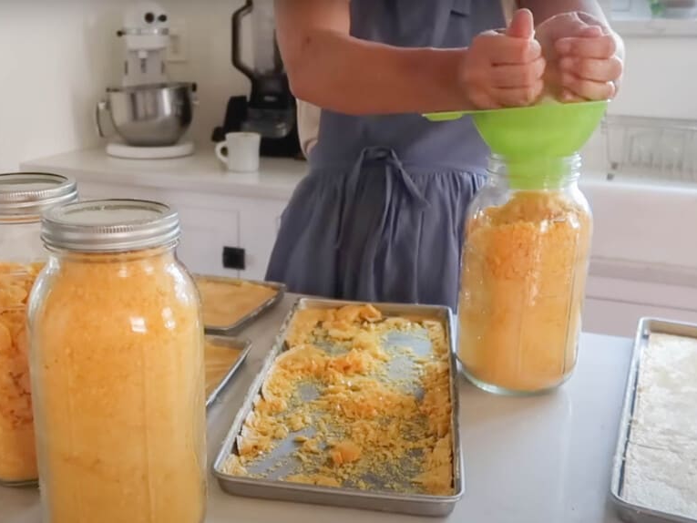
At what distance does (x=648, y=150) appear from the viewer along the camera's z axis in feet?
5.89

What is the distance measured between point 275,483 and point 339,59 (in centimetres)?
42

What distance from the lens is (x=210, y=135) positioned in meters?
2.16

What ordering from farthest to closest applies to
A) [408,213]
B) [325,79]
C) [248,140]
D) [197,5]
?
[197,5] → [248,140] → [408,213] → [325,79]

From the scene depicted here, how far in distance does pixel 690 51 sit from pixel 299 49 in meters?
1.28

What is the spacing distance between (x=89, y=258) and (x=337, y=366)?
1.06 ft

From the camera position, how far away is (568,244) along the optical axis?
648 millimetres

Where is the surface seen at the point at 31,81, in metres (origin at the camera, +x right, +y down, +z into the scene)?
(-0.73, -0.41, 1.80)

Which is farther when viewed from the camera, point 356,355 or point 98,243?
point 356,355

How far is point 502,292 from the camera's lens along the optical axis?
652mm

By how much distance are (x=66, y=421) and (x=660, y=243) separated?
1269 millimetres

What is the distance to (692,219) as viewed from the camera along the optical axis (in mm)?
1442

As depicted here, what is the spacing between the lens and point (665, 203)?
4.76 ft

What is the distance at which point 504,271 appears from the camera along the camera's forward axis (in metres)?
0.65

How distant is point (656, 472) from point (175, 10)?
189 cm

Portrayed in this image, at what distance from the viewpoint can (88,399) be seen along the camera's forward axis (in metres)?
0.42

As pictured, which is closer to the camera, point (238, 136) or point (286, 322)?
point (286, 322)

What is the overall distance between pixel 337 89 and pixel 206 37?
1.47m

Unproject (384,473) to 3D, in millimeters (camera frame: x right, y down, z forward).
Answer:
(25, 146, 544)

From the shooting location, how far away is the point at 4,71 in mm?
1712

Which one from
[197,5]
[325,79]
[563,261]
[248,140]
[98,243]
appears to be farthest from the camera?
[197,5]

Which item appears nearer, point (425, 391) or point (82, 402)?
point (82, 402)

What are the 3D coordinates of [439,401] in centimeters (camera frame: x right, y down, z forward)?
(7, 11, 64)
